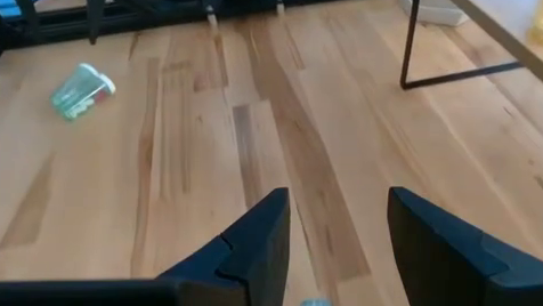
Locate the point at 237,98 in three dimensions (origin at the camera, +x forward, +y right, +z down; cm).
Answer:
(44.5, -3.9, -6.5)

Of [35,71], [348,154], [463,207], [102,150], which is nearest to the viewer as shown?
[463,207]

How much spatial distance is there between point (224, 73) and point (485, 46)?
13.86 inches

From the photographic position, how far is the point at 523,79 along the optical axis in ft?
1.358

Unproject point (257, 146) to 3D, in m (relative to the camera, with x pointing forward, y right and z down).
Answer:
(0.388, -0.014, -0.007)

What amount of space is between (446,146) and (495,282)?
1.107 feet

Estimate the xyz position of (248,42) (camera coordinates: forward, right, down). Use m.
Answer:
(0.524, -0.032, -0.157)

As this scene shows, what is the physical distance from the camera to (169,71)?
0.497 metres

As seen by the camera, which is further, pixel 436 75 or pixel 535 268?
pixel 436 75

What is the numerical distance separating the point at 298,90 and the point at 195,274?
15.58 inches

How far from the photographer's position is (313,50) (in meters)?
0.496

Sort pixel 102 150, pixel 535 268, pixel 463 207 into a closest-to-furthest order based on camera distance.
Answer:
pixel 535 268
pixel 463 207
pixel 102 150

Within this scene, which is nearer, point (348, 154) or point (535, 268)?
point (535, 268)

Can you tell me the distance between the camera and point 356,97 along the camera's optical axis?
0.424 metres

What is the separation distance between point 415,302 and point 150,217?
296 millimetres

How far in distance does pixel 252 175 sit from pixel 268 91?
0.127 meters

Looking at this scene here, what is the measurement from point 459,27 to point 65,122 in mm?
530

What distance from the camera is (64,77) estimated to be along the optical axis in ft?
1.676

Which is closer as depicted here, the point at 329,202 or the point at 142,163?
the point at 329,202

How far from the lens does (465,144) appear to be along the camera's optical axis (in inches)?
14.10

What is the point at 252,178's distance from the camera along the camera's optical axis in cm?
36.1

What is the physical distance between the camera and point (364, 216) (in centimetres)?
31.8

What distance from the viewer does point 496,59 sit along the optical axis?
44.4 cm
